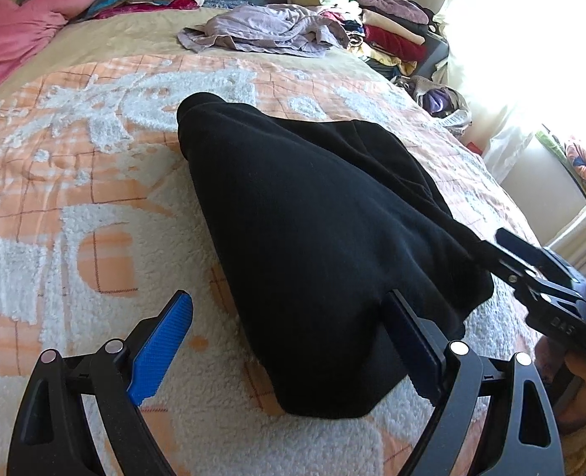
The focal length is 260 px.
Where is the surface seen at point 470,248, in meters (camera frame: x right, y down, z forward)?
(0.132, 0.009, 0.160)

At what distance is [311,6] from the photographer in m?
1.112

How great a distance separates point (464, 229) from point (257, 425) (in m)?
0.196

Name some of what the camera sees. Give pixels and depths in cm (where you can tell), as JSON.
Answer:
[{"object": "crumpled lilac garment", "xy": [260, 29], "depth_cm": 51.0}, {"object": "pink duvet", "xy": [4, 43]}, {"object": "orange-and-white fleece blanket", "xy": [75, 219], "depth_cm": 14.7}, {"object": "black garment", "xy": [307, 219], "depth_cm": 12.8}, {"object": "bright curtained window", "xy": [538, 43]}]

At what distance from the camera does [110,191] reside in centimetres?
17.2

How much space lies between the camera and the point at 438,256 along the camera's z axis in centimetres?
15.5

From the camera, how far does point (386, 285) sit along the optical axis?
0.393 feet

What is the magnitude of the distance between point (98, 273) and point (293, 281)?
130mm

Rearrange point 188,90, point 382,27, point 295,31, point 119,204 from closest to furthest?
1. point 119,204
2. point 188,90
3. point 295,31
4. point 382,27

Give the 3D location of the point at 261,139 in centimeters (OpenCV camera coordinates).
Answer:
(-2.1, -6.6, 16.3)

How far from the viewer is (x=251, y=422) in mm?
113

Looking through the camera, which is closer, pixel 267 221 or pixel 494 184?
pixel 267 221

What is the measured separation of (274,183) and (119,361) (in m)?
0.112

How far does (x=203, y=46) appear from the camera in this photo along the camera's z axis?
42.7 centimetres

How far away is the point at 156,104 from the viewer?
25.6 centimetres

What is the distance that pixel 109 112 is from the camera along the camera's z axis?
8.86 inches

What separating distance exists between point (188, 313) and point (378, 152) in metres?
0.200
